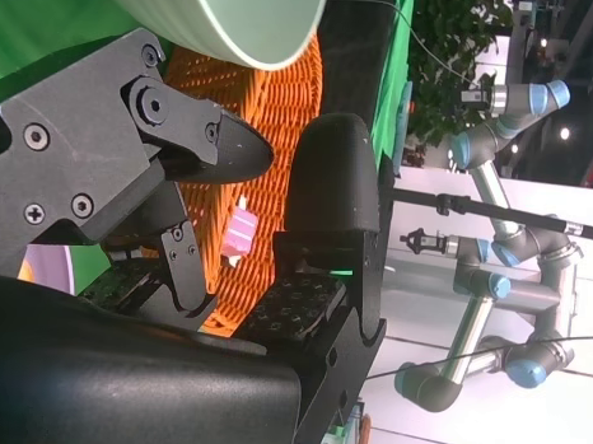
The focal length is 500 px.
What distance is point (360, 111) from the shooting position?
41.14 inches

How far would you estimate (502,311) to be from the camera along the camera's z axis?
176.0 cm

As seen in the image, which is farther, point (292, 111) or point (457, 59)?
point (457, 59)

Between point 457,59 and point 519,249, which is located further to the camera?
point 457,59

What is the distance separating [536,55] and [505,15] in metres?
1.656

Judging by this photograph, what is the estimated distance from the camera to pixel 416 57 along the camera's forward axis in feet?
14.269

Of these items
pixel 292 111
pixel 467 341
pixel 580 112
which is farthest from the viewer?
pixel 580 112

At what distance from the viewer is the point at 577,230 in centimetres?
92.7

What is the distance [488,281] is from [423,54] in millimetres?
3327

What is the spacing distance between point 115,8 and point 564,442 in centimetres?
208.0

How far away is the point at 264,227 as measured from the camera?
449mm

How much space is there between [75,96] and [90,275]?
23.1 cm

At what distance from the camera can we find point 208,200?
0.298 m

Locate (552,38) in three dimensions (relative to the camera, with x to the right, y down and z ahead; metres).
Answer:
(2.903, -2.074, 5.617)

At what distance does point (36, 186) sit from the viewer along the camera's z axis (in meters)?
0.095

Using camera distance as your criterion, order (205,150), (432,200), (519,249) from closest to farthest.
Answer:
(205,150) < (432,200) < (519,249)

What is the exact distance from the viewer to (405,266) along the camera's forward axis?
1.741 m

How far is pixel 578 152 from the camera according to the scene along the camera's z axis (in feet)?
17.284

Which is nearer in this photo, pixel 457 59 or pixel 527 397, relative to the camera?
pixel 527 397

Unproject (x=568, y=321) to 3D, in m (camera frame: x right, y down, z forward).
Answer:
(0.934, 0.341, 1.648)

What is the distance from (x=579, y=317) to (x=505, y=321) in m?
0.385

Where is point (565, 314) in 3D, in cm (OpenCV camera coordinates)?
(93.0, 32.1, 165.8)

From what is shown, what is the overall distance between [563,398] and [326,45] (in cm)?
159.4
